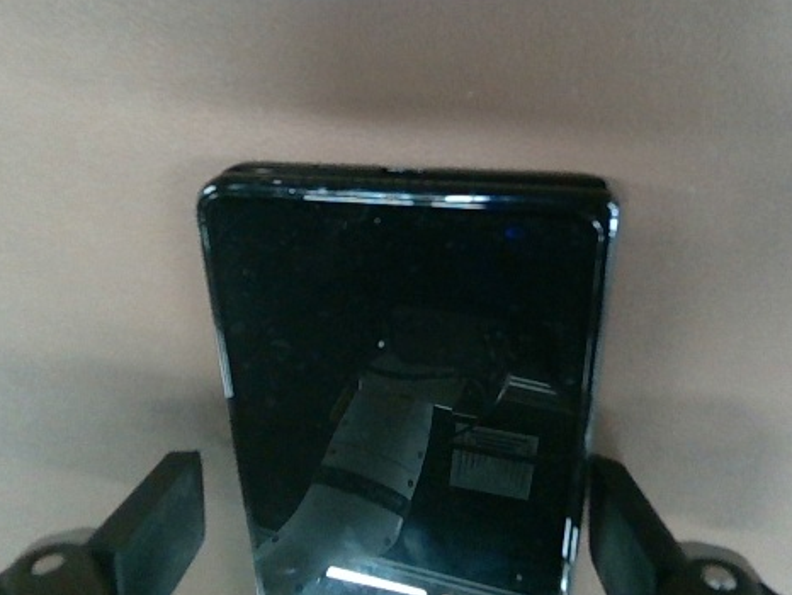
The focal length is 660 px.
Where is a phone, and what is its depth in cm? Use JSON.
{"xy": [405, 313], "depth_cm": 11.8}
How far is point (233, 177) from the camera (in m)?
0.113
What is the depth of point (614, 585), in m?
0.127
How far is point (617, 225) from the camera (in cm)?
11.0
